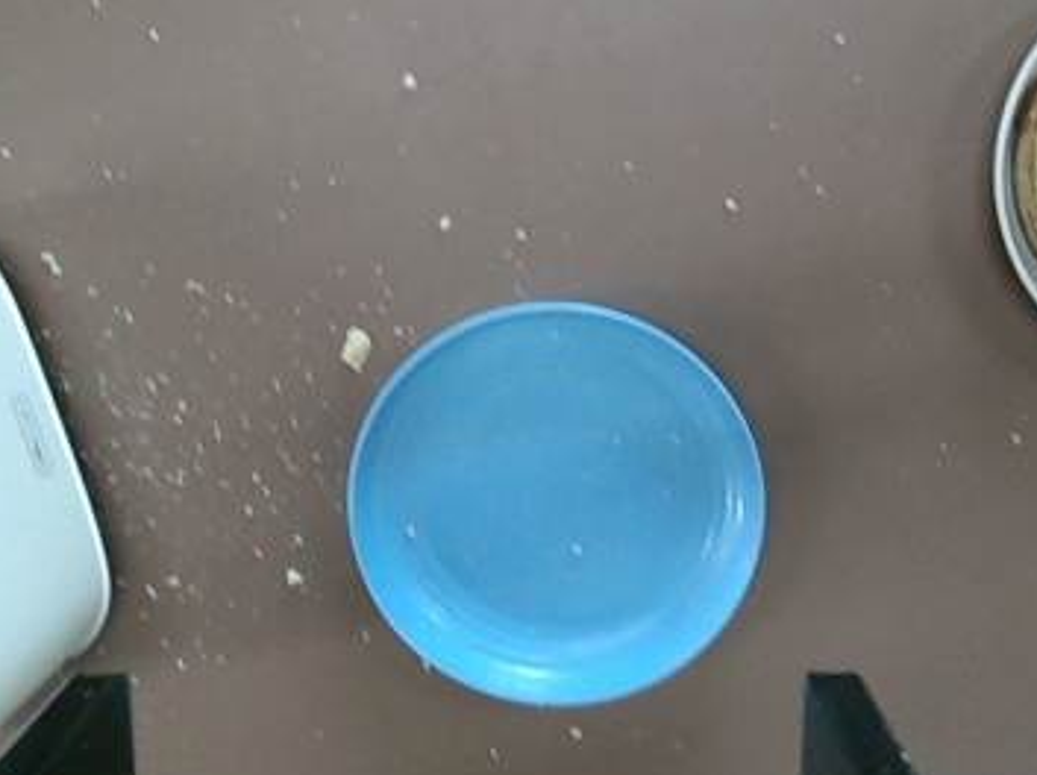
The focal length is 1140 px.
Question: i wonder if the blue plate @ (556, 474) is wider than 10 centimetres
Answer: yes

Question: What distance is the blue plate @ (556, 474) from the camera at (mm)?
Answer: 556 millimetres

